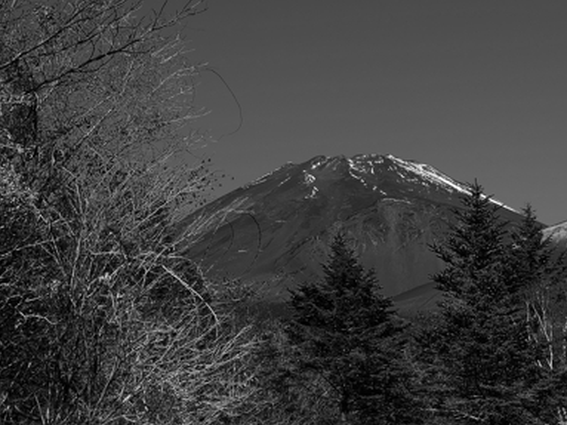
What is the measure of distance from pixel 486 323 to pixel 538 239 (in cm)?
1519

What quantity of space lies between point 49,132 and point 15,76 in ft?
2.28

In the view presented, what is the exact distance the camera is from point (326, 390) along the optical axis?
2848 cm

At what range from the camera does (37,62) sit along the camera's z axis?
6.63 metres

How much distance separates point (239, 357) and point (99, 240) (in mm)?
3026

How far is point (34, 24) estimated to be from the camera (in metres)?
6.57

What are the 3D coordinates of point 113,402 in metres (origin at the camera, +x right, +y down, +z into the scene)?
(-0.94, 1.05, 5.72)

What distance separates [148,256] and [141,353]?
588mm

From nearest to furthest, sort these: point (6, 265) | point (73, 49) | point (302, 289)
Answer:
point (6, 265) < point (73, 49) < point (302, 289)

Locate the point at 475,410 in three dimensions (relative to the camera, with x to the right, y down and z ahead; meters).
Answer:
(3.74, 3.83, 19.54)

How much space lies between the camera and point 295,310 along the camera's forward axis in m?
32.3

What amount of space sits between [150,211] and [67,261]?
150cm

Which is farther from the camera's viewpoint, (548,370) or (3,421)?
(548,370)

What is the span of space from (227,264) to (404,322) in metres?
23.6

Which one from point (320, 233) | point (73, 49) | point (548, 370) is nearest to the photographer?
point (73, 49)

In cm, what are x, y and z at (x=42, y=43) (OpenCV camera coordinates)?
(-154, -108, 653)

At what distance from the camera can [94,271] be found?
6008 millimetres

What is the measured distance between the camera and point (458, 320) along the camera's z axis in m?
21.1

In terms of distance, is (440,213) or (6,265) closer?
(6,265)

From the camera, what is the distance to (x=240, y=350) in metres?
9.10

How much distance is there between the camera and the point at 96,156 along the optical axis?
696cm

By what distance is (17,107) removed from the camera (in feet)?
21.0

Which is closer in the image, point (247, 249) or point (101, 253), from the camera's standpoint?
point (101, 253)
